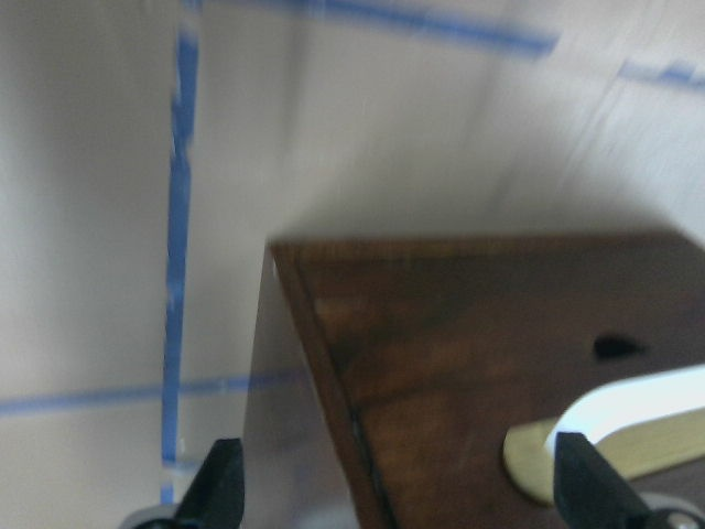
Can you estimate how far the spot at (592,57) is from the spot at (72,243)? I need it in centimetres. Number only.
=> 29.5
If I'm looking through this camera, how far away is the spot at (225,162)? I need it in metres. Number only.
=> 0.250
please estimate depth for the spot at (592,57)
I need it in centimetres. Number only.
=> 29.0
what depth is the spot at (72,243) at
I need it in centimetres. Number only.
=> 24.6
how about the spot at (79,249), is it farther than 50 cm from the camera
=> no
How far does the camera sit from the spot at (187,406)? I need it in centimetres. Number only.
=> 32.6
